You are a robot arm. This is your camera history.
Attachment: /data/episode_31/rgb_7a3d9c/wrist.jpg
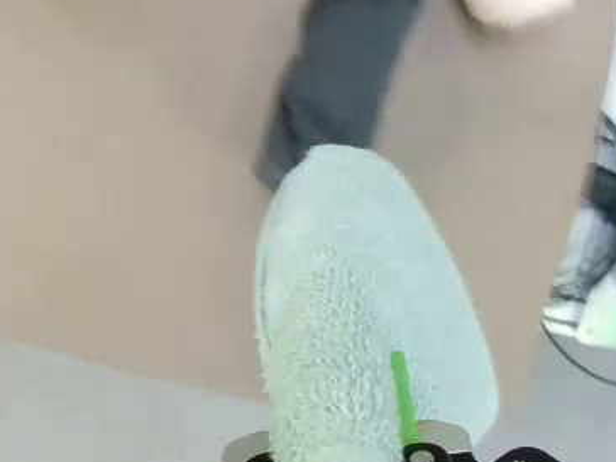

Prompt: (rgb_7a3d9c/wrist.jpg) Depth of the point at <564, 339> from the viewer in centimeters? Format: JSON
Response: {"estimate_cm": 66.2}

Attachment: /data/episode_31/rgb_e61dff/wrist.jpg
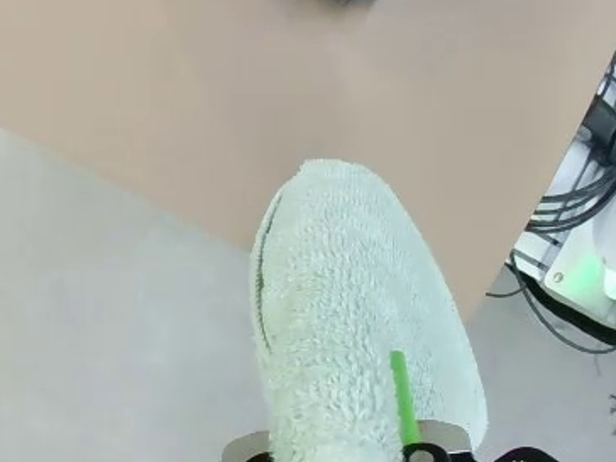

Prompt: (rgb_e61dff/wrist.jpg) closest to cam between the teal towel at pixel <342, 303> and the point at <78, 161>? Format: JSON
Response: {"estimate": "teal towel at pixel <342, 303>"}

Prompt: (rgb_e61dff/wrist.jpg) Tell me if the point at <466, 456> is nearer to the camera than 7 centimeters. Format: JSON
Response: {"estimate": false}

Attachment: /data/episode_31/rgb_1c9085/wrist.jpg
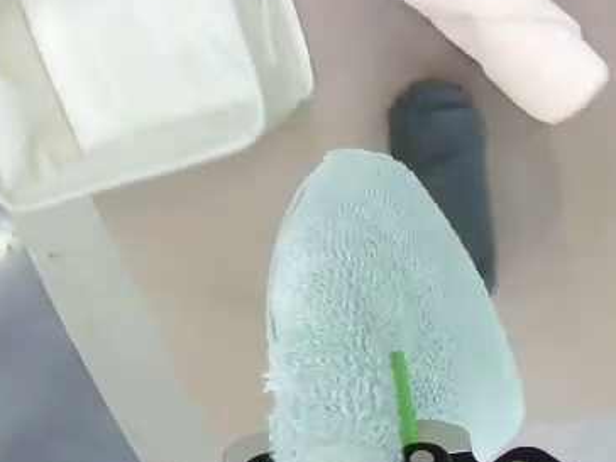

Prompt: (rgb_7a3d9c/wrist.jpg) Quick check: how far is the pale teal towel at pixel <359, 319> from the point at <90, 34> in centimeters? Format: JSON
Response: {"estimate_cm": 43.6}

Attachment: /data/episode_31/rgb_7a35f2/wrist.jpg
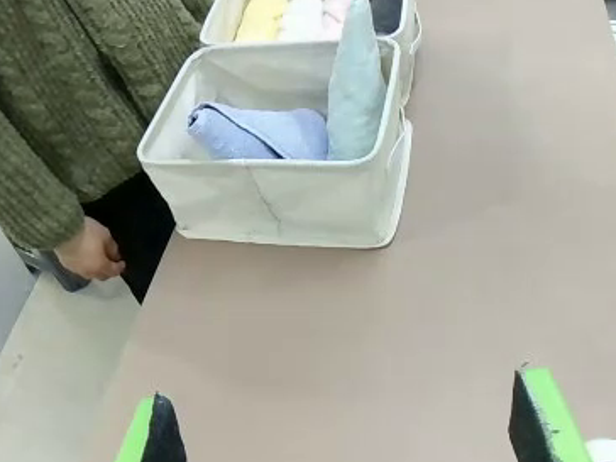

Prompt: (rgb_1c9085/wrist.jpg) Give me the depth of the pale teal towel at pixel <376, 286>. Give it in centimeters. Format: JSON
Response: {"estimate_cm": 16.3}

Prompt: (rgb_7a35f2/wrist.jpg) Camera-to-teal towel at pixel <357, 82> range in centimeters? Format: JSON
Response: {"estimate_cm": 67.5}

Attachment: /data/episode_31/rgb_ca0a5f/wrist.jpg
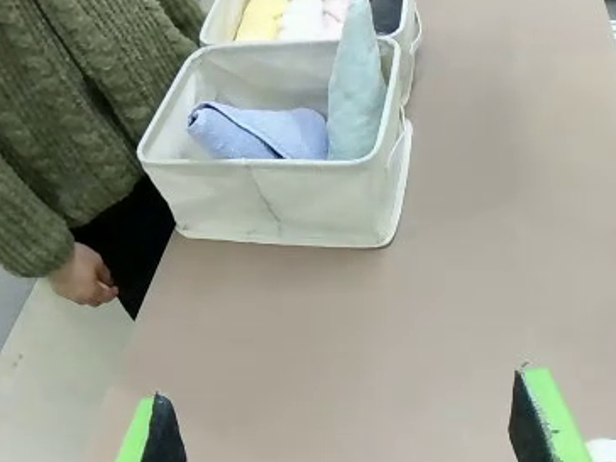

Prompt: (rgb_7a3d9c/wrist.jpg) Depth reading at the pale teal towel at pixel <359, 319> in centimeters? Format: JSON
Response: {"estimate_cm": 14.0}

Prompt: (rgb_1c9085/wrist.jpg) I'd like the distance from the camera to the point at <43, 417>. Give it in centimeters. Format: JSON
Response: {"estimate_cm": 228.7}

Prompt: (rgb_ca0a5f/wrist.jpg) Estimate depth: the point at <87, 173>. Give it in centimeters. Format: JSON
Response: {"estimate_cm": 72.1}

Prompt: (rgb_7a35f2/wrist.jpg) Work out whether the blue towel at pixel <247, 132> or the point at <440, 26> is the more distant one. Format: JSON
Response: {"estimate": "point at <440, 26>"}

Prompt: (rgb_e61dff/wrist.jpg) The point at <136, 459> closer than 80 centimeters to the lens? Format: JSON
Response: {"estimate": false}

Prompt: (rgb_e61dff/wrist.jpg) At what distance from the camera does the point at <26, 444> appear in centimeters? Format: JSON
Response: {"estimate_cm": 152.3}

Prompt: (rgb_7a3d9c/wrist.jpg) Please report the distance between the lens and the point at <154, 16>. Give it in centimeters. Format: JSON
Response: {"estimate_cm": 47.6}

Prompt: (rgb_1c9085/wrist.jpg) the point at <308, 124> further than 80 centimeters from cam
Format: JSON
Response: {"estimate": false}

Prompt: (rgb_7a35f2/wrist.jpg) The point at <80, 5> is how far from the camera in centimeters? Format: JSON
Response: {"estimate_cm": 68.0}

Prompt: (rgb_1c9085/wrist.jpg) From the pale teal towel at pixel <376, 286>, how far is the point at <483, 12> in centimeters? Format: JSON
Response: {"estimate_cm": 32.2}

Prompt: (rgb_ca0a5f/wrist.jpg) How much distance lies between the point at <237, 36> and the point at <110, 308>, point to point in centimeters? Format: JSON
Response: {"estimate_cm": 121.0}

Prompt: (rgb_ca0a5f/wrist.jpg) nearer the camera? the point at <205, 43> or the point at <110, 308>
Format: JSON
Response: {"estimate": "point at <205, 43>"}

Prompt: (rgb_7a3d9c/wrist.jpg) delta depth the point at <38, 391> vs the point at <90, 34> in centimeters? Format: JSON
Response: {"estimate_cm": 107.0}

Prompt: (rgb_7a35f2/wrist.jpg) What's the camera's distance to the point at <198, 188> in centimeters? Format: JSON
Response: {"estimate_cm": 67.8}

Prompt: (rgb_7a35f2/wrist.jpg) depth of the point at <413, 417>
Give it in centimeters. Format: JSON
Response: {"estimate_cm": 57.1}

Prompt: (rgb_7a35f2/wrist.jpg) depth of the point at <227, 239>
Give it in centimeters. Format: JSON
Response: {"estimate_cm": 75.1}

